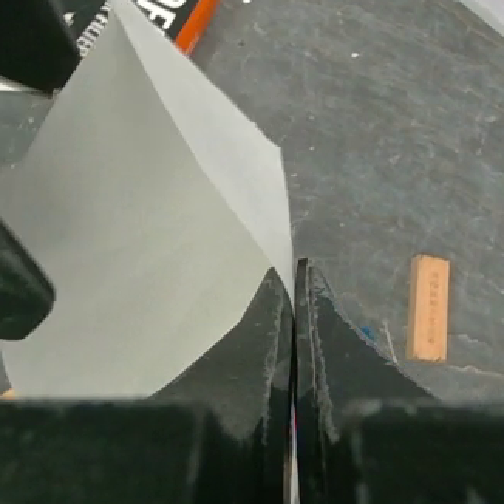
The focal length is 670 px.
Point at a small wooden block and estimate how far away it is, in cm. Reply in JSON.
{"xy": [430, 268], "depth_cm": 48.2}
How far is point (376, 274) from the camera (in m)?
0.484
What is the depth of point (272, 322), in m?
0.107
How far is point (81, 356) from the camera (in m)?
0.137
